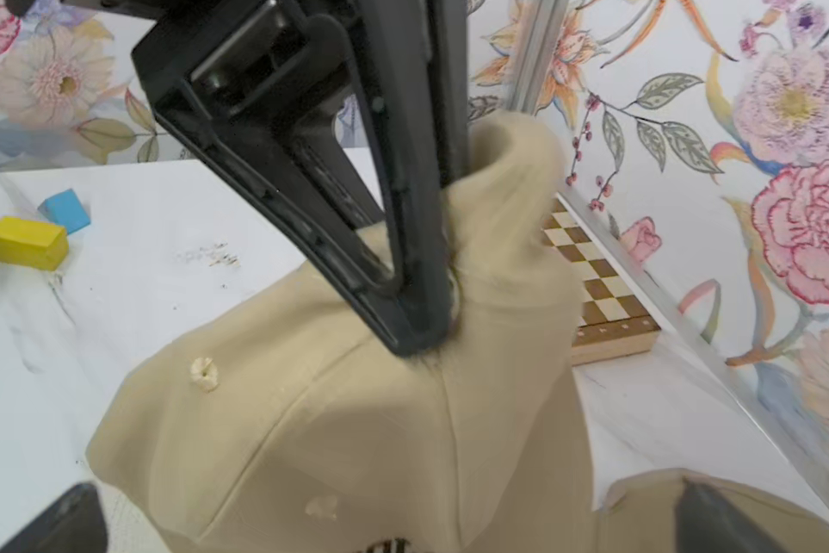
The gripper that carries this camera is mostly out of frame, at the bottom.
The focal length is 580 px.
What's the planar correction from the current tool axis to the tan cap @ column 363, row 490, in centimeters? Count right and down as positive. (-1, 3)
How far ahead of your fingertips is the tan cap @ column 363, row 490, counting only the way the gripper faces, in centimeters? 3
